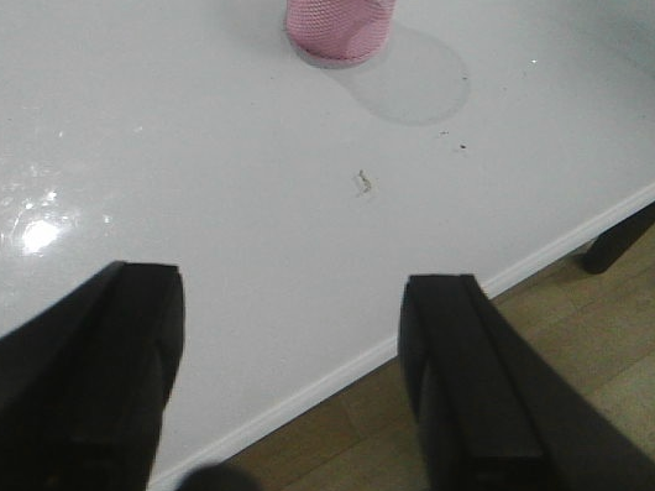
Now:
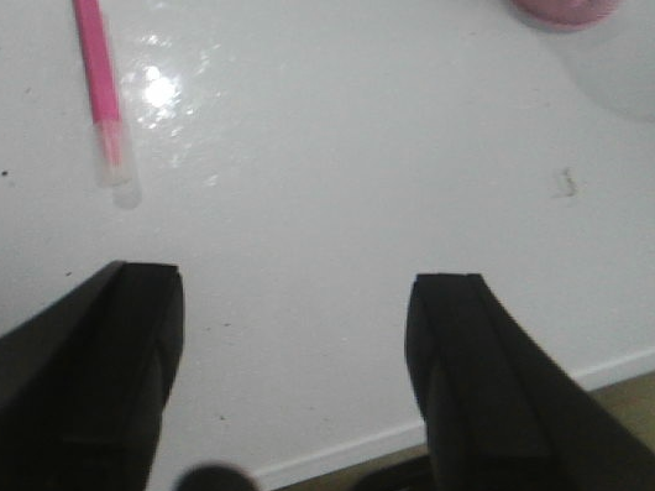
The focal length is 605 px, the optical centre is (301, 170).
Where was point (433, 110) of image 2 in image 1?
[246, 145]
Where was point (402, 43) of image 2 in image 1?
[212, 95]
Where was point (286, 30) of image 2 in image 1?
[106, 99]
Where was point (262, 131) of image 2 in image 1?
[92, 188]
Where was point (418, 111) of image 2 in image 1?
[233, 148]
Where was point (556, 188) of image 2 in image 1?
[358, 190]
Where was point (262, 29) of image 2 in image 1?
[83, 101]
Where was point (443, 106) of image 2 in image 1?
[254, 141]
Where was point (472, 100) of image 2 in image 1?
[278, 131]
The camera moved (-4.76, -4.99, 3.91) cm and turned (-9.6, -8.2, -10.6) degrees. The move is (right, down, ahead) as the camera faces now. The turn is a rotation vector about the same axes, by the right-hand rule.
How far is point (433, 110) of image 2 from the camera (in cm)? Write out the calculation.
Same point in image 1: (246, 145)
Lens distortion: small
Corrected for the turn = (246, 145) rotated by (9.6, 8.2, 10.6) degrees = (347, 40)
Parallax in x = 347 - 433 = -86 px
Pixels from centre = 347 - 301 = 46 px
Depth = (focal length * move right - pixels from centre * move ahead) / parallax = (605 * (-4.76) - 46 * 3.91) / (-86) = (-2879.8 - 179.86) / (-86) = -3059.66 / (-86) = 35.6 cm
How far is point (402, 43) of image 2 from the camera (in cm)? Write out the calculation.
Same point in image 1: (212, 95)
Lens distortion: small
Corrected for the turn = (212, 95) rotated by (9.6, 8.2, 10.6) degrees = (323, -17)
Parallax in x = 323 - 402 = -79 px
Pixels from centre = 323 - 301 = 22 px
Depth = (focal length * move right - pixels from centre * move ahead) / parallax = (605 * (-4.76) - 22 * 3.91) / (-79) = (-2879.8 - 86.02) / (-79) = -2965.82 / (-79) = 37.5 cm
